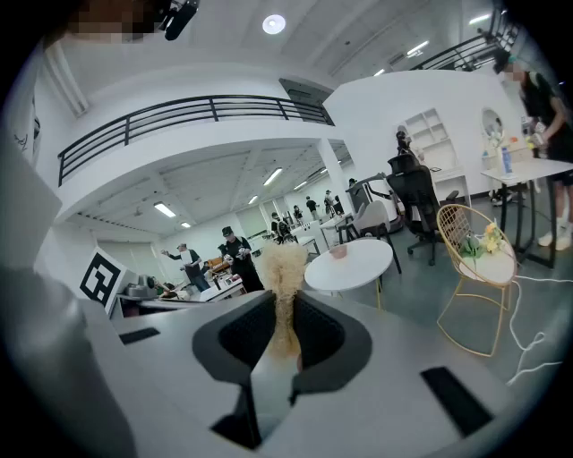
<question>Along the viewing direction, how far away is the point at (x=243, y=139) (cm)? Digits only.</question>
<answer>183.6</answer>
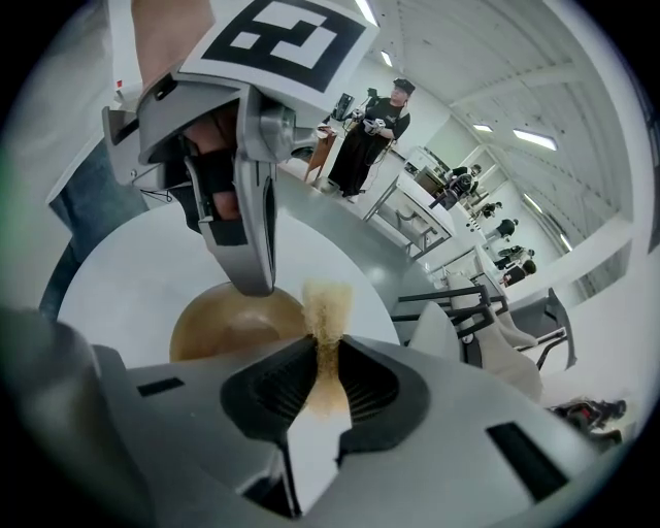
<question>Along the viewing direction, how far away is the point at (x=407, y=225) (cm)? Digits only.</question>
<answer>152.6</answer>
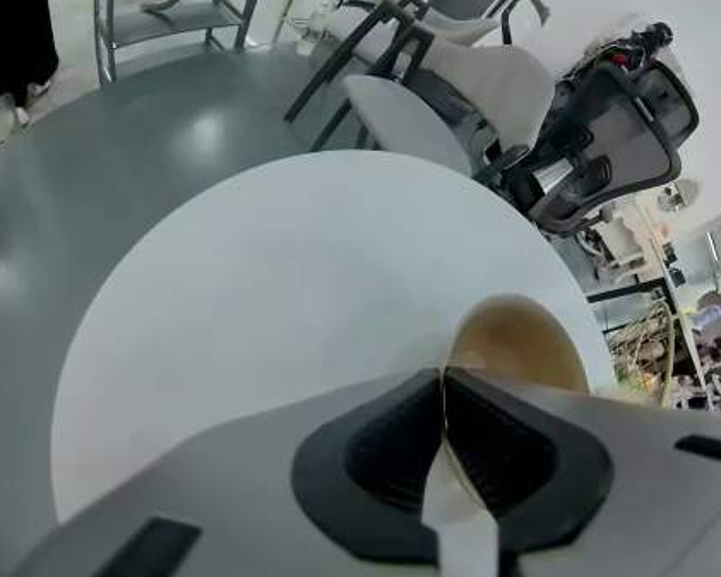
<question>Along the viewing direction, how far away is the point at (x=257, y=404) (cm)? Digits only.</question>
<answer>12.0</answer>
